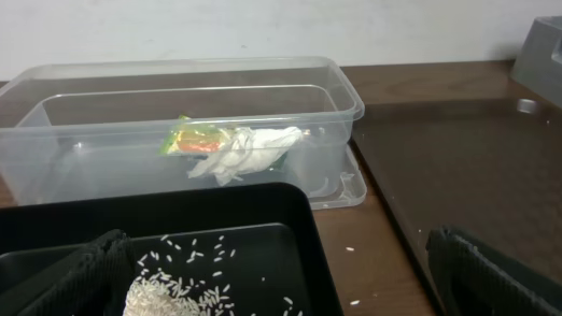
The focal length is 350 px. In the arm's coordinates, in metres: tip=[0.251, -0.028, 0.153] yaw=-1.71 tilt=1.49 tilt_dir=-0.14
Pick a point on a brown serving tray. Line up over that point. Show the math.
Brown serving tray: pixel (496, 169)
Where the gripper would land: below the picture
Error right in the picture ≈ 0.247 m
Error up in the picture ≈ 0.239 m
Picture right, in the arm's axes = (cos(yaw), sin(yaw)) = (cos(-1.71), sin(-1.71)) = (-0.139, -0.990)
Picture up, in the arm's axes = (-sin(yaw), cos(yaw)) = (0.990, -0.139)
Move = error right * picture right + error up * picture up = 0.247 * (-0.139, -0.990) + 0.239 * (0.990, -0.139) = (0.202, -0.278) m
Target = tip + move = (0.251, -0.028) + (0.202, -0.278) = (0.453, -0.306) m
Distance to move = sqrt(0.202^2 + (-0.278)^2) = 0.344 m
Already lined up (within 0.02 m)? 0.344 >= 0.02, so no
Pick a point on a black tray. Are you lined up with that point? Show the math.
Black tray: pixel (1, 245)
Where the gripper would land: below the picture
Error right in the picture ≈ -0.217 m
Error up in the picture ≈ 0.124 m
Picture right, in the arm's axes = (cos(yaw), sin(yaw)) = (cos(-1.71), sin(-1.71)) = (-0.139, -0.990)
Picture up, in the arm's axes = (-sin(yaw), cos(yaw)) = (0.990, -0.139)
Move = error right * picture right + error up * picture up = -0.217 * (-0.139, -0.990) + 0.124 * (0.990, -0.139) = (0.153, 0.198) m
Target = tip + move = (0.251, -0.028) + (0.153, 0.198) = (0.404, 0.170) m
Distance to move = sqrt(0.153^2 + 0.198^2) = 0.250 m
Lined up (within 0.02 m)? 0.250 >= 0.02, so no
